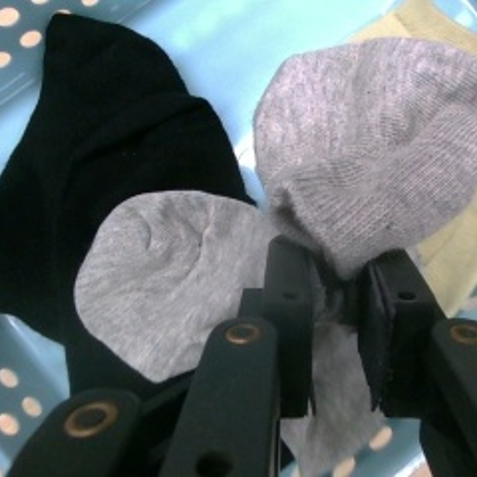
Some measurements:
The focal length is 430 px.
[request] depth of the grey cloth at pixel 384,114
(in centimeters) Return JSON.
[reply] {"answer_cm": 10.7}
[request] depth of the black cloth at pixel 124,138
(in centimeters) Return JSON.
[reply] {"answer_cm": 17.6}
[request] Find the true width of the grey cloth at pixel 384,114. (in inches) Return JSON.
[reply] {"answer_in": 2.3}
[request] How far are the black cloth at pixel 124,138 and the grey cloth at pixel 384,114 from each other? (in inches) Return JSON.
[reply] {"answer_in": 4.5}
